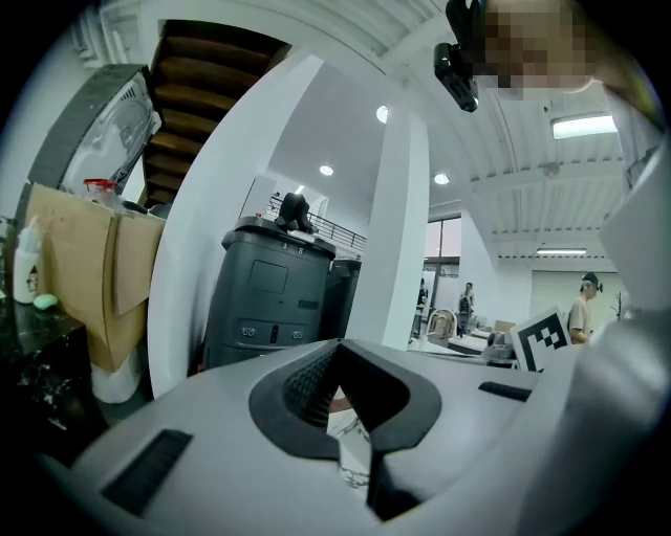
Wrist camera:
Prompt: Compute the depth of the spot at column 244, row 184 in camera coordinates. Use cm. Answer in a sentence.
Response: In camera coordinates, the spot at column 244, row 184 has a depth of 127.0 centimeters.

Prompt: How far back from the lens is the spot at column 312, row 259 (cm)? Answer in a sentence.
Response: The z-distance from the camera to the spot at column 312, row 259 is 79.1 centimeters.

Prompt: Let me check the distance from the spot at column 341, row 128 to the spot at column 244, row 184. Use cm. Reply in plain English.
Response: Straight-line distance, the spot at column 341, row 128 to the spot at column 244, row 184: 436.5 centimeters.

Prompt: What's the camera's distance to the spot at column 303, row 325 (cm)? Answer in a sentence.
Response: Seen from the camera, the spot at column 303, row 325 lies at a depth of 75.7 centimeters.

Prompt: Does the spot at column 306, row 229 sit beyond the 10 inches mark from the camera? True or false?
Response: true

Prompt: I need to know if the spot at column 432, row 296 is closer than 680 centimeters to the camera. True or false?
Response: true

